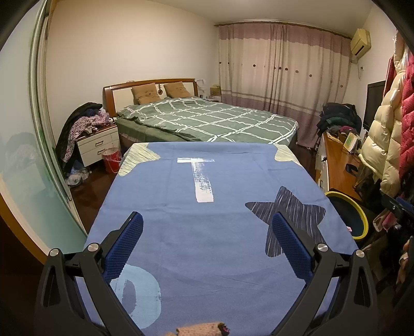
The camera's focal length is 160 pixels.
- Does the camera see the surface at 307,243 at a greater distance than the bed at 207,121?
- no
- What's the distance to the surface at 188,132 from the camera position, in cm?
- roughly 125.8 cm
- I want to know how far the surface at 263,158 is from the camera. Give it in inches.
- roughly 20.8 in
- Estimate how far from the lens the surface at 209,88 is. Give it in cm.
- roughly 340.8 cm
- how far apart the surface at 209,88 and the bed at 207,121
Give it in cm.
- roughly 230.6 cm
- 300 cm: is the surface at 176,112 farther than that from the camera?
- no
